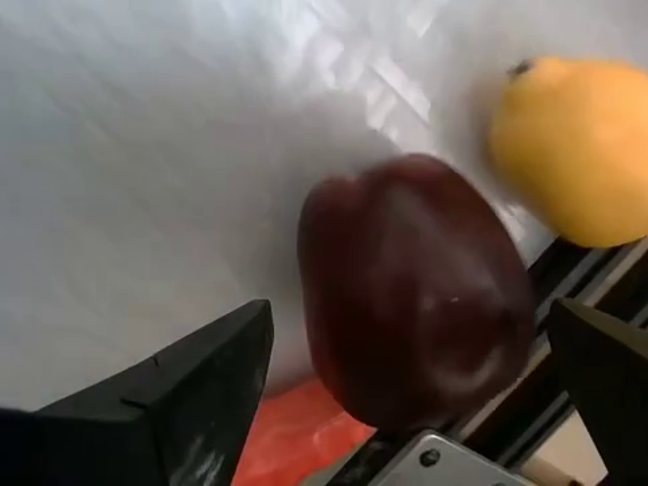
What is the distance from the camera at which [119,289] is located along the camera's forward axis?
14.5 centimetres

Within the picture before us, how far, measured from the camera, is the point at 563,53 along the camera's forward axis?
0.147m

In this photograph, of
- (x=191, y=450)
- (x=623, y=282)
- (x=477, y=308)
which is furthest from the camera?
(x=623, y=282)

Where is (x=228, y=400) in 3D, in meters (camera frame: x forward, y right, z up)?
(0.085, -0.018, -0.030)

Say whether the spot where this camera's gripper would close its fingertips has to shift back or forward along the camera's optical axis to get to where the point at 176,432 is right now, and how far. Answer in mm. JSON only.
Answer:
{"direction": "back", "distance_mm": 39}

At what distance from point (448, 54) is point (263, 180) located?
2.83 inches

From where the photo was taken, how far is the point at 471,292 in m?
0.101

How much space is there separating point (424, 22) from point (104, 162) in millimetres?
103

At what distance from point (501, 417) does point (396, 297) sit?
142mm

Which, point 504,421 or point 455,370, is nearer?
point 455,370

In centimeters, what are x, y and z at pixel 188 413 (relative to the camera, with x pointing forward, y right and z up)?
(7.1, -2.1, -2.7)

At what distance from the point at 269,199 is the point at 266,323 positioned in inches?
2.03

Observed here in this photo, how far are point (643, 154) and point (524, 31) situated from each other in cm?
5.7

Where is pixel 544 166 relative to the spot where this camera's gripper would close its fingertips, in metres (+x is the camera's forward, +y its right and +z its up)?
(0.018, 0.043, 0.042)

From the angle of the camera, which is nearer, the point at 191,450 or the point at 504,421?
the point at 191,450

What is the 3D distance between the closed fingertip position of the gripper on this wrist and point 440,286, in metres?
0.012

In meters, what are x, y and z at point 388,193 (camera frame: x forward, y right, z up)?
(0.110, 0.016, 0.012)

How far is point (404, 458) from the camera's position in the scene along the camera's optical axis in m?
0.181

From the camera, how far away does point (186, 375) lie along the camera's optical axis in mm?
71

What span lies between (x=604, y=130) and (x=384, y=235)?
7.0cm

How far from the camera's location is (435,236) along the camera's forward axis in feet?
0.340

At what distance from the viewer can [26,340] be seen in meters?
0.145

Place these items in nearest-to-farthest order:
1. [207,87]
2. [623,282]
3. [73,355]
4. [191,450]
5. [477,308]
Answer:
1. [191,450]
2. [477,308]
3. [207,87]
4. [73,355]
5. [623,282]

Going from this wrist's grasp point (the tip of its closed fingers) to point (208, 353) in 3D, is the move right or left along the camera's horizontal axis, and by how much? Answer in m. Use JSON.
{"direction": "left", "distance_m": 0.043}

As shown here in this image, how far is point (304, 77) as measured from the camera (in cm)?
13.2

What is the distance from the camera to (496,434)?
0.675 ft
